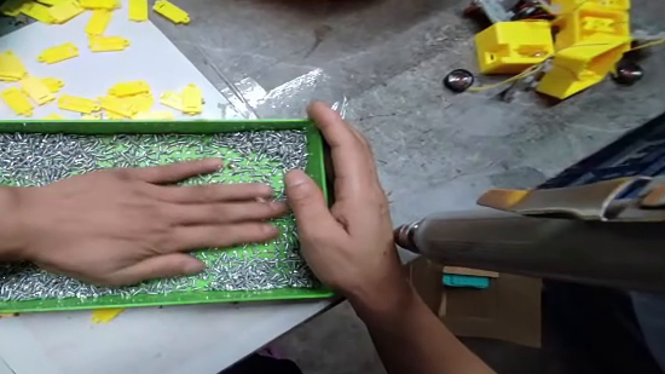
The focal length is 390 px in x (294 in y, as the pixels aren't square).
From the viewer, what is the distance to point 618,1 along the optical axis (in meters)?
0.40

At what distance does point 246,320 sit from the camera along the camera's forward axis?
0.848 feet

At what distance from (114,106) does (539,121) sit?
12.92 inches

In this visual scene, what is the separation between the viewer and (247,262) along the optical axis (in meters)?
0.25

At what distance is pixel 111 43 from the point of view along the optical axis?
250 mm

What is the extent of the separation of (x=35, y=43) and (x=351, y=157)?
24.1 centimetres

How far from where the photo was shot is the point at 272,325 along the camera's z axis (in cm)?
26.4

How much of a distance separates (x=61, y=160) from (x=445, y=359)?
0.28m

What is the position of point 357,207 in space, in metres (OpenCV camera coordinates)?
(0.010, 0.015, 0.224)

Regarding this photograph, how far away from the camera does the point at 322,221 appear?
0.22 metres

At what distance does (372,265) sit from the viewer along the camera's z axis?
0.23 m

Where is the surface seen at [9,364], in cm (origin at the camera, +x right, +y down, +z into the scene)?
(-20.0, 15.1, 19.3)

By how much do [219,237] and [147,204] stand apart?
0.05m

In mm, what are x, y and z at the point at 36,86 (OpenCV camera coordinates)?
(-201, -94, 225)

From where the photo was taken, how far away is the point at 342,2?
32.7 cm

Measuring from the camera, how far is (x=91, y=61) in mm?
243
